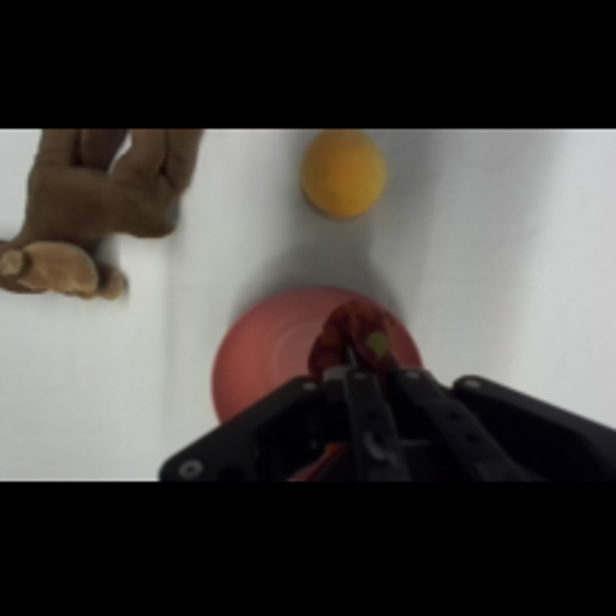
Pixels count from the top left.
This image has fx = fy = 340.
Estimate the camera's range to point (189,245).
Roughly 31.4 cm.
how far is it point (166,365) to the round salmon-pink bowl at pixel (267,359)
Around 10.3 cm.
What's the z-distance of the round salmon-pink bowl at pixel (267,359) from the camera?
Close to 32.9 cm.
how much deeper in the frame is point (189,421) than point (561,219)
4.6 cm, approximately.
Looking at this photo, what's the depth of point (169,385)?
Roughly 34.3 cm.
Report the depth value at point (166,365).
Looks like 33.9 cm.
